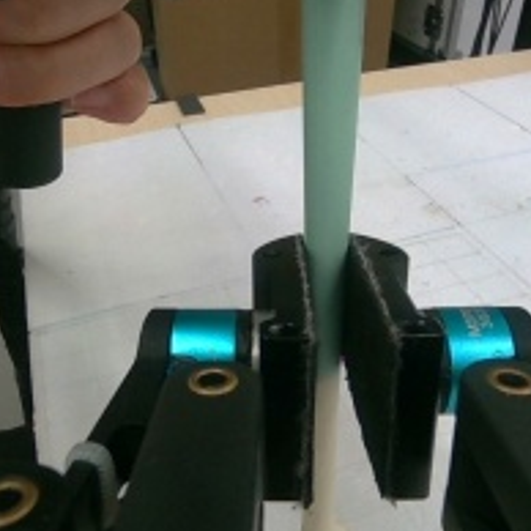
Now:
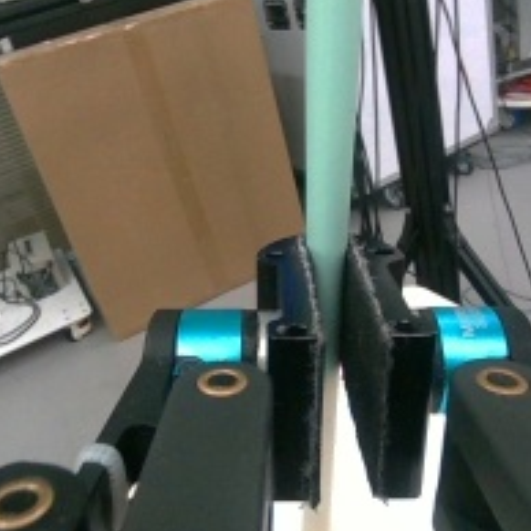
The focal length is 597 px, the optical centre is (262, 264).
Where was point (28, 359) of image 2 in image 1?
hidden
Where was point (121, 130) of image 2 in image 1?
out of view
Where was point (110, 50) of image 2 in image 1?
out of view
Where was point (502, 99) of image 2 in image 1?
out of view
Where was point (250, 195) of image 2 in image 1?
hidden
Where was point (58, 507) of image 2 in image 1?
on the gripper
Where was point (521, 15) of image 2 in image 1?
out of view
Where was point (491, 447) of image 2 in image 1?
on the gripper
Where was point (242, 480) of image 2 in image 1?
on the gripper
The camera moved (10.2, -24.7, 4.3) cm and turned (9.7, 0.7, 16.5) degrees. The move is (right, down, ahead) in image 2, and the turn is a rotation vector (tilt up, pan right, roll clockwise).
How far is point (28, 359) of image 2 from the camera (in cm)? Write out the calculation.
Match in image 1: hidden, so can't triangulate
Depth ≈ 191.1 cm
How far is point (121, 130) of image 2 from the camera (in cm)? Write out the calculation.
Match in image 1: out of view, so can't triangulate
Depth ≈ 173.1 cm
